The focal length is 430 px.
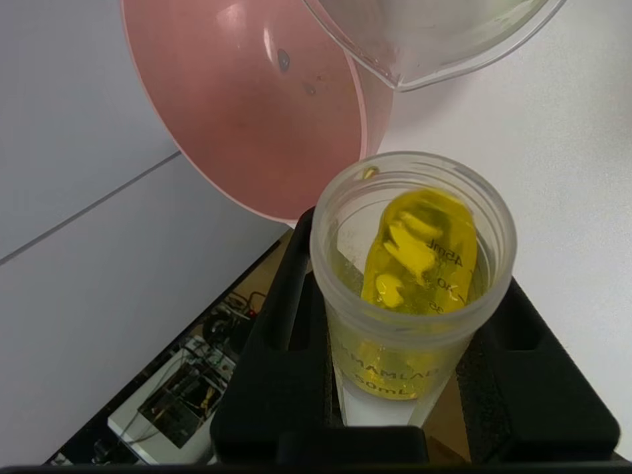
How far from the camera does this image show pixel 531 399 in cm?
6.7

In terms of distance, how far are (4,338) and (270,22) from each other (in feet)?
1.100

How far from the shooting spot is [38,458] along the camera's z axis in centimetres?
53.5

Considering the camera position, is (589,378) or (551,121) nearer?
(551,121)

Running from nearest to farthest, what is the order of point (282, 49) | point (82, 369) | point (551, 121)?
point (551, 121), point (282, 49), point (82, 369)

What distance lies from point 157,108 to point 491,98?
0.610 feet

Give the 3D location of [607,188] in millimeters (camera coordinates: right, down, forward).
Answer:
(147, -25, 204)

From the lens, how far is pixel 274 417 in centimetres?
6.7

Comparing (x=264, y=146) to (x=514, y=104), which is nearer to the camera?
(x=514, y=104)

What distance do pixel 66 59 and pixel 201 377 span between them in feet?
7.718

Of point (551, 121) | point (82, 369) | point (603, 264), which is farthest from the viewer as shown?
point (82, 369)

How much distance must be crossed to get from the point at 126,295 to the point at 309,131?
33.3 cm

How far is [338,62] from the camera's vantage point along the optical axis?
0.242m

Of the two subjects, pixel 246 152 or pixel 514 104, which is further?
pixel 246 152

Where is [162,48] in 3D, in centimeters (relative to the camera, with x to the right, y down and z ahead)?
(-8.4, -10.4, 24.1)

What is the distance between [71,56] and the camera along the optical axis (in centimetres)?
28.2

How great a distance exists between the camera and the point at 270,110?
278mm

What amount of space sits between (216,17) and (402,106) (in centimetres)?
11.7

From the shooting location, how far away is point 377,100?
7.05 inches

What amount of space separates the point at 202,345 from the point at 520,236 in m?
2.427

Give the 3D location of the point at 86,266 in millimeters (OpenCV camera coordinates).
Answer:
(-210, 27, 409)

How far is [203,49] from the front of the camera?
254 mm

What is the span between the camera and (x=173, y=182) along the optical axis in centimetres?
44.7
